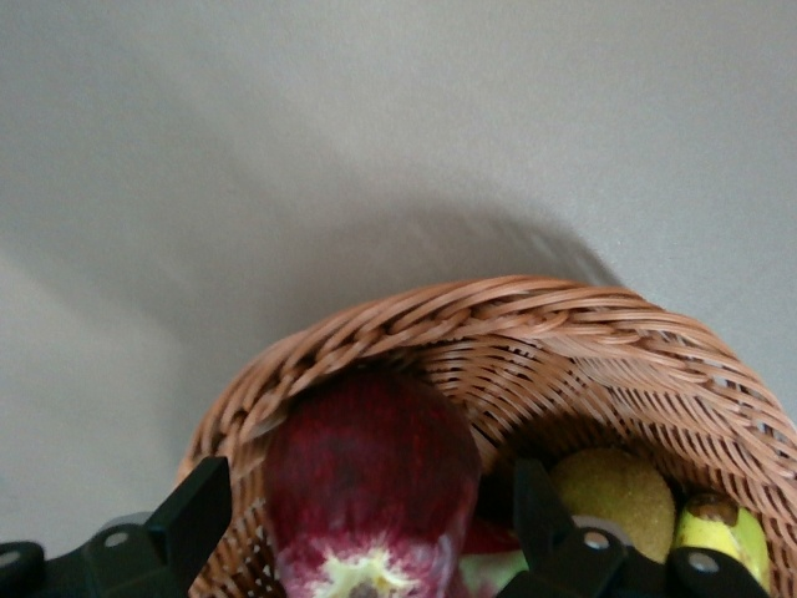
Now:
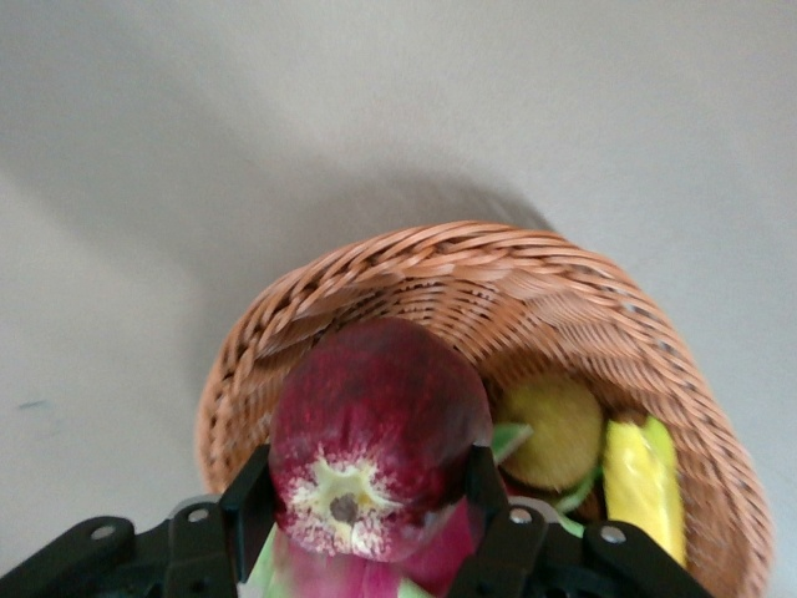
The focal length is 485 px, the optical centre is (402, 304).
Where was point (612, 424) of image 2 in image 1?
[686, 514]
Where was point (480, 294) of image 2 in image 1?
[517, 351]
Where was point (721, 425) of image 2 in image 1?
out of view
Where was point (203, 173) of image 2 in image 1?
[179, 206]
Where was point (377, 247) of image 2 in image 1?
[394, 311]
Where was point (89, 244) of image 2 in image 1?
[45, 291]
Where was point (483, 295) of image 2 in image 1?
[522, 352]
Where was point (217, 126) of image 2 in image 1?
[194, 149]
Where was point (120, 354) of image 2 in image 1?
[87, 417]
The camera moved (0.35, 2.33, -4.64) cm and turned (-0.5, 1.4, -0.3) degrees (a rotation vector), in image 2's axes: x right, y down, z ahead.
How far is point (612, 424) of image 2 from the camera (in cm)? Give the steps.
In image 1: (686, 514)
Lens distortion: small
With the camera's turn undone = (686, 514) rotated by (0.5, -1.4, 0.3) degrees = (668, 508)
Shift in y = 508 − 424 = 84 px
Pixels from centre = 508 − 304 = 204 px
Depth = (focal length × move down − pixels from centre × move ahead) ÷ shift = (485 × 2.33 − 204 × (-4.64)) ÷ 84 = (1130.05 − (-946.56)) ÷ 84 = 2076.61 ÷ 84 = 24.7 cm
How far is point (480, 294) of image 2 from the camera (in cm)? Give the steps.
In image 1: (517, 351)
Lens distortion: small
With the camera's turn undone = (517, 351) rotated by (0.5, -1.4, 0.3) degrees = (504, 347)
Shift in y = 347 − 294 = 53 px
Pixels from centre = 347 − 304 = 43 px
Depth = (focal length × move down − pixels from centre × move ahead) ÷ shift = (485 × 2.33 − 43 × (-4.64)) ÷ 53 = (1130.05 − (-199.52)) ÷ 53 = 1329.57 ÷ 53 = 25.1 cm
